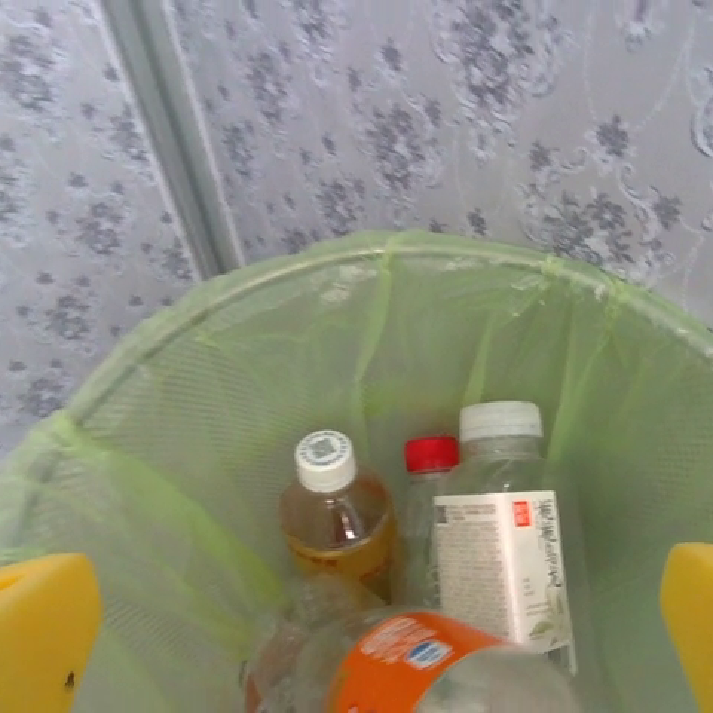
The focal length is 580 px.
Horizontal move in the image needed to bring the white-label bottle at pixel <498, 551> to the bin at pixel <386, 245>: left.
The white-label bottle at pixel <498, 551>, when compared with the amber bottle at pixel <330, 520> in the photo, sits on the right.
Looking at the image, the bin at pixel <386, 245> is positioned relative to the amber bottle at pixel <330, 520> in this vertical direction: up.
